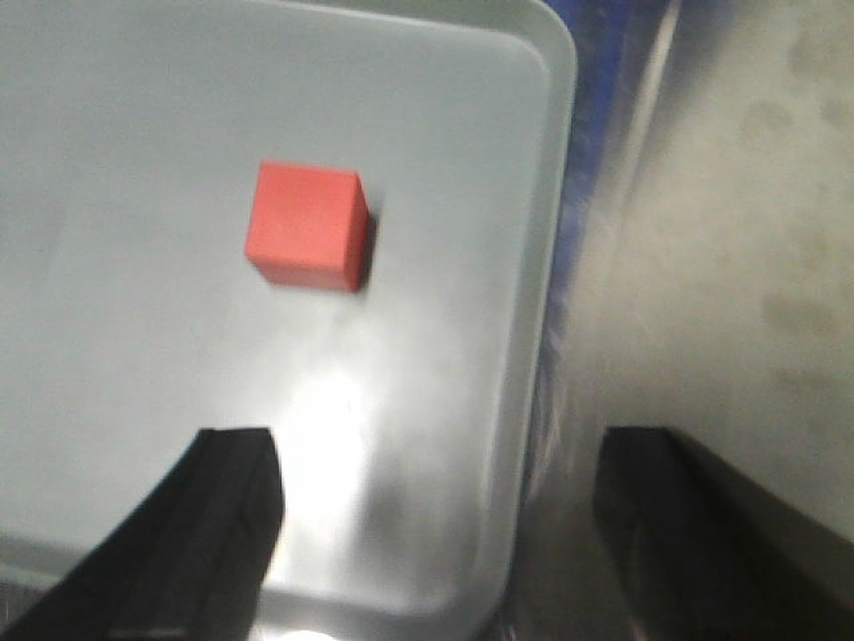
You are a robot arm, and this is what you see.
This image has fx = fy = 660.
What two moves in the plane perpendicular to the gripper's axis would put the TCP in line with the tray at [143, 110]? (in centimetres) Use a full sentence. To line the gripper up with the tray at [143, 110] in its own frame, it should move 12 cm left and 5 cm up.
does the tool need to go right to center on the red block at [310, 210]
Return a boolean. False
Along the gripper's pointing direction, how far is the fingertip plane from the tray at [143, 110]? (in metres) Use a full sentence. The axial distance from the jaws to the tray at [143, 110] is 0.18 m.
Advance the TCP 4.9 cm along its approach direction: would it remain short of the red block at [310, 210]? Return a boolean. True
